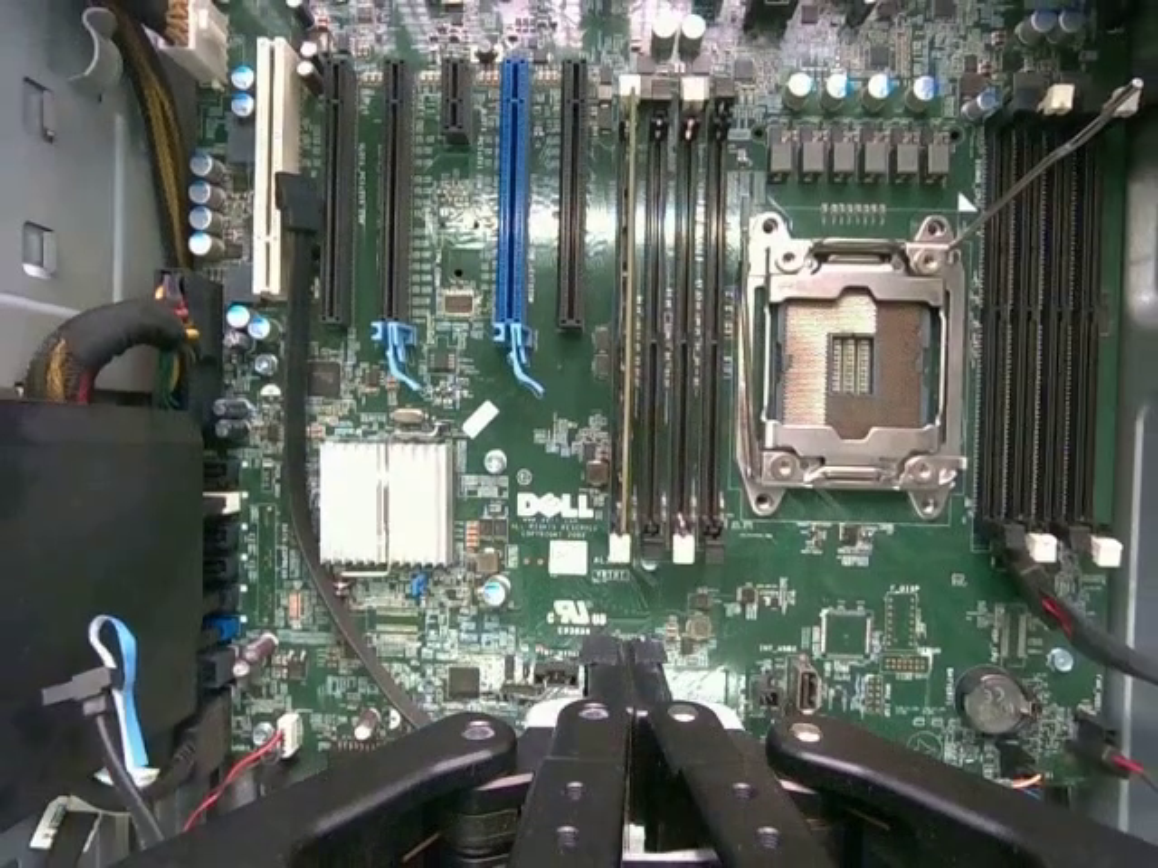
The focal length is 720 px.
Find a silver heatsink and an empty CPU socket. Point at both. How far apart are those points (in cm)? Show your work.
Silver heatsink: pixel (388, 503), depth ≈ 24.5 cm
Empty CPU socket: pixel (856, 353), depth ≈ 24.3 cm
Gap across the image ≈ 16.8 cm
Depth gap = 24.5 − 24.3 = 0.2 cm
Straight-line distance = √(gap across the image² + depth gap²) = √(16.8² + 0.2²) = 16.8 cm
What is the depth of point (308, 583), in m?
0.254
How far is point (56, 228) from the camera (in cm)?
20.1
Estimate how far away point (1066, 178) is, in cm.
23.9
